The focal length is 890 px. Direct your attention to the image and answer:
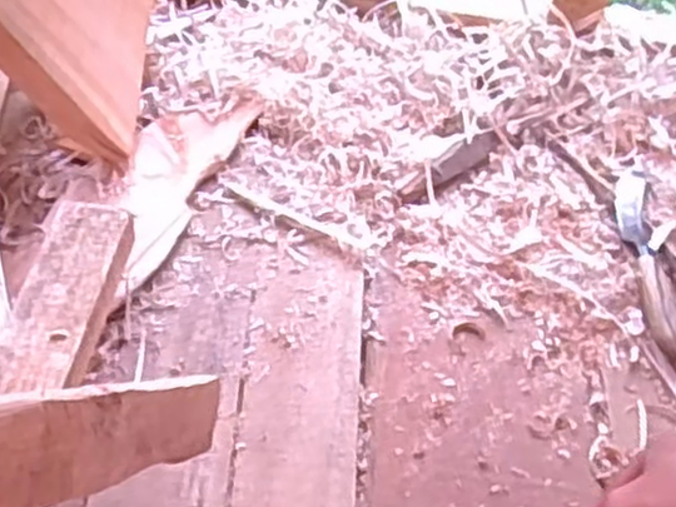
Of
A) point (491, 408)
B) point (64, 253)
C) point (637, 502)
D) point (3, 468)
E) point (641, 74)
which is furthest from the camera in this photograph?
point (641, 74)

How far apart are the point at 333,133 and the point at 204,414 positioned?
0.323m

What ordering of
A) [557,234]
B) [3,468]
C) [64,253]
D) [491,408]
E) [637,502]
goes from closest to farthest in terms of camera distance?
[3,468]
[637,502]
[64,253]
[491,408]
[557,234]

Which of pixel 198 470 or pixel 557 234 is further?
pixel 557 234

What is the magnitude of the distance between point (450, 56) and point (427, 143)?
107 millimetres

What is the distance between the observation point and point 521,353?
0.697m

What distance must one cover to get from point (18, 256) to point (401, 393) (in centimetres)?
30.6

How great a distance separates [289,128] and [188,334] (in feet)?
0.720

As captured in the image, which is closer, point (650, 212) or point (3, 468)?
point (3, 468)

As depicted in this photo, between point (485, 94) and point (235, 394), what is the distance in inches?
14.83

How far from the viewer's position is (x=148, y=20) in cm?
79.8

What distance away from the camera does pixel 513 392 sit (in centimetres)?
67.7

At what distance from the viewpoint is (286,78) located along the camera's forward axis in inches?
31.08

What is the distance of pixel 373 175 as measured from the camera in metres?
0.764

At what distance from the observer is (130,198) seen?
0.709 m

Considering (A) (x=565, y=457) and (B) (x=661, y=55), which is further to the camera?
(B) (x=661, y=55)

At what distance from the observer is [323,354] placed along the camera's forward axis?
666mm

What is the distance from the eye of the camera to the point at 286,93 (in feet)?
2.566

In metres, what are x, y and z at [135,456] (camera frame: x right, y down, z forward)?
(-0.096, 0.097, 0.422)

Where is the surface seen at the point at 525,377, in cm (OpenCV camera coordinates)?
(14.1, 9.4, 68.7)

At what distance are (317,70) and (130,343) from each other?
31.1cm

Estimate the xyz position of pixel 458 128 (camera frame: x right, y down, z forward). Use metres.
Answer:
(0.108, -0.112, 0.806)

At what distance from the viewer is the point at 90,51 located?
2.267 ft
